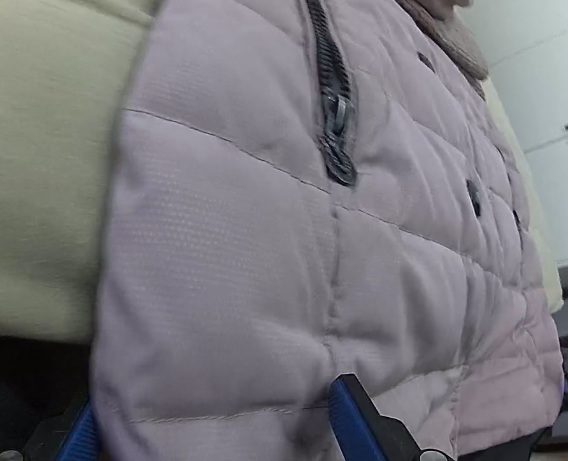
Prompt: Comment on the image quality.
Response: Dim, slightly soft and grainy.

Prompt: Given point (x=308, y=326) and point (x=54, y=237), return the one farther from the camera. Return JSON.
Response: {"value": "point (x=308, y=326)"}

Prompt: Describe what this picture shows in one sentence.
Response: A close view of a pale mauve quilted jacket with a dark zip, lying on a cream-coloured surface, with the blue and black tips of a gripper at the bottom edge.

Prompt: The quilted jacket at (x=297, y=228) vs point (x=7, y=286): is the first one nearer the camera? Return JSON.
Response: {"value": false}

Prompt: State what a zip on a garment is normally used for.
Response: It is used to open and close the garment or one of its pockets.

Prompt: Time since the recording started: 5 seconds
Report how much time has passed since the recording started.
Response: 5 seconds have passed since the recording started.

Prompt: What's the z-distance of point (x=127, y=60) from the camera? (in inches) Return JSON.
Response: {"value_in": 4}

